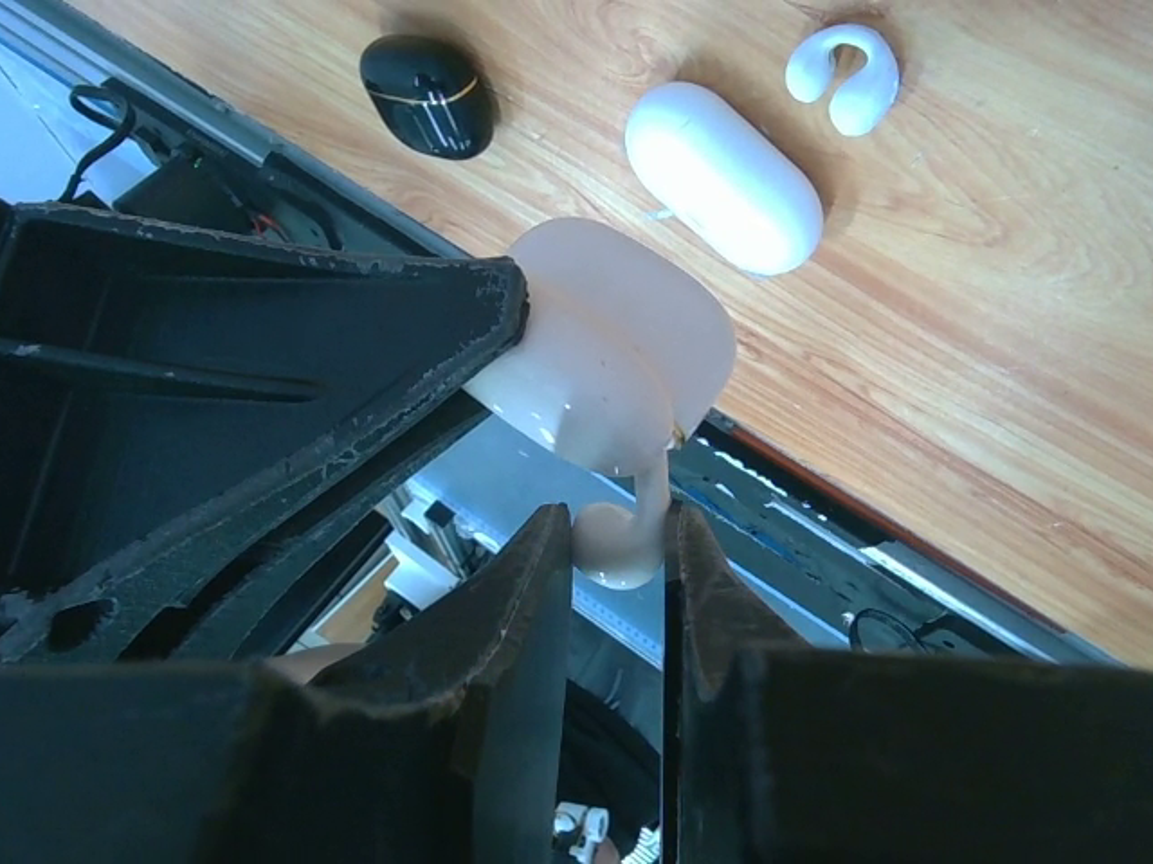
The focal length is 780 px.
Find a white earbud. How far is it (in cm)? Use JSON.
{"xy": [862, 103], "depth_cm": 18.5}
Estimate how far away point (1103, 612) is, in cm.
30.7
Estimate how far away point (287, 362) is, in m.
0.125
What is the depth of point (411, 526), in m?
1.026
